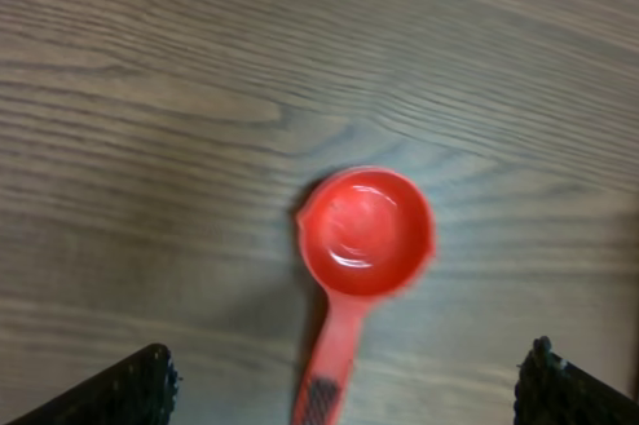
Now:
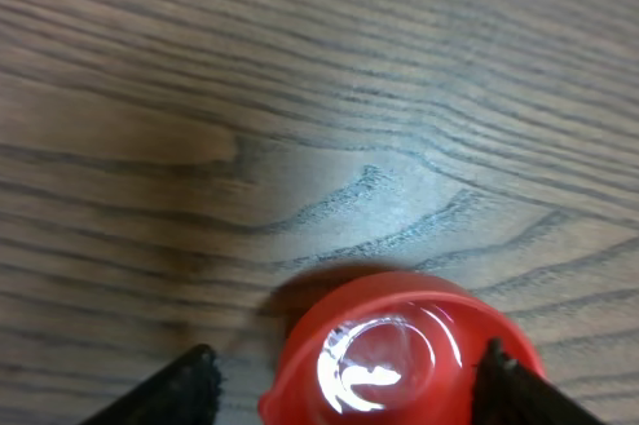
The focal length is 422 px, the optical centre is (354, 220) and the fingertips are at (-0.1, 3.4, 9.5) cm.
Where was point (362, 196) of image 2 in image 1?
[347, 140]
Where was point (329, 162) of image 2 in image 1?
[328, 122]
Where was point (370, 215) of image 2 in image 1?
[351, 150]
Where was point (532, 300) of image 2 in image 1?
[440, 199]
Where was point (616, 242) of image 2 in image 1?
[487, 168]
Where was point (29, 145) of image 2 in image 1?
[181, 110]
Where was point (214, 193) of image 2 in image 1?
[270, 136]
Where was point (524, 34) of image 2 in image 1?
[432, 57]
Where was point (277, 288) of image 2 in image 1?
[303, 186]
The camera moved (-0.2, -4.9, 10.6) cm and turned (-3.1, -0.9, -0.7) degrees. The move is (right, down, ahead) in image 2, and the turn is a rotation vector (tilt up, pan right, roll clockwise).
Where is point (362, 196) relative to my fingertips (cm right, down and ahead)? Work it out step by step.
Match in image 1: (347, 140)
Lens distortion: small
With the camera's turn undone = (347, 140) rotated by (3.1, 0.9, 0.7) degrees = (355, 116)
Shift in y = 116 - 196 = -80 px
Pixels from centre = 116 - 220 = -104 px
Depth = (focal length * move down - pixels from centre * move ahead) / shift = (422 * (-4.9) - (-104) * 10.6) / (-80) = (-2067.8 - (-1102.4)) / (-80) = -965.4 / (-80) = 12.1 cm
Right of the camera = (x - centre x) * depth / focal length = (362 - 354) * 12.1 / 422 = 0.2 cm
Down from the camera = (y - centre y) * depth / focal length = (196 - 220) * 12.1 / 422 = -0.7 cm
From the fingertips = (right, down, depth) - fingertips = (0.2, -0.7, 12.1) - (-0.1, 3.4, 9.5) = (0.3, -4.1, 2.6) cm
Is that point where the fingertips would close? no
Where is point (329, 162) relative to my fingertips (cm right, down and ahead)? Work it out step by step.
Match in image 1: (328, 122)
Lens distortion: small
With the camera's turn undone = (328, 122) rotated by (3.1, 0.9, 0.7) degrees = (336, 97)
Shift in y = 97 - 162 = -65 px
Pixels from centre = 97 - 220 = -123 px
Depth = (focal length * move down - pixels from centre * move ahead) / shift = (422 * (-4.9) - (-123) * 10.6) / (-65) = (-2067.8 - (-1303.8)) / (-65) = -764 / (-65) = 11.8 cm
Right of the camera = (x - centre x) * depth / focal length = (329 - 354) * 11.8 / 422 = -0.7 cm
Down from the camera = (y - centre y) * depth / focal length = (162 - 220) * 11.8 / 422 = -1.6 cm
From the fingertips = (right, down, depth) - fingertips = (-0.7, -1.6, 11.8) - (-0.1, 3.4, 9.5) = (-0.6, -5.0, 2.3) cm
Is that point where the fingertips would close? no
